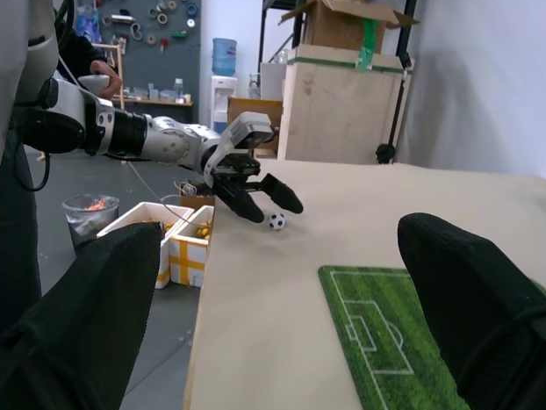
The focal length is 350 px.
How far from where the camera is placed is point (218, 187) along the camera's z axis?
1.448 feet

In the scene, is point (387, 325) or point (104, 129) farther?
point (104, 129)

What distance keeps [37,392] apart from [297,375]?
200 millimetres

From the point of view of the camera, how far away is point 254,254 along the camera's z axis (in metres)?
0.372

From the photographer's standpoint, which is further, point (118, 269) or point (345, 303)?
point (345, 303)

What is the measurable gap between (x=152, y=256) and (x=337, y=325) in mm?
215

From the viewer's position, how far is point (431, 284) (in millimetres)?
84

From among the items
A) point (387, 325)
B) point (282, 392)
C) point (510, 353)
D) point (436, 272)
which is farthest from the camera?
point (387, 325)

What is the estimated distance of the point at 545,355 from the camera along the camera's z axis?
5.5 cm

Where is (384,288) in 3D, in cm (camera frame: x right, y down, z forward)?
(10.6, 7.9, 32.8)

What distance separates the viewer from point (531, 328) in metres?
0.057

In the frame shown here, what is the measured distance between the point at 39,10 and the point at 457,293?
379mm

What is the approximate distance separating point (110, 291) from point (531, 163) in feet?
3.584

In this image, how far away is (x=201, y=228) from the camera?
64.91 inches

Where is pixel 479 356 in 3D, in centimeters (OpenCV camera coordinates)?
(4.1, 3.0, 6.7)

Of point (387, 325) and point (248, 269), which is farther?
point (248, 269)

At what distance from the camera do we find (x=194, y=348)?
24.0 centimetres

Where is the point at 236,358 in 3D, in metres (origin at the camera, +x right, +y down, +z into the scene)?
(-0.025, 0.105, 0.235)

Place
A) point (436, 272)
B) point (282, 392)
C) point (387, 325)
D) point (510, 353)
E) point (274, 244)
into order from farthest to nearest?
point (274, 244)
point (387, 325)
point (282, 392)
point (436, 272)
point (510, 353)

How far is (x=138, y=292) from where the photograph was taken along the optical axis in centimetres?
8.2

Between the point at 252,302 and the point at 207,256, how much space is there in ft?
0.286

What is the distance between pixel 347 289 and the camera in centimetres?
32.2

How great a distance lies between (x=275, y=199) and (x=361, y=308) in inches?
8.30
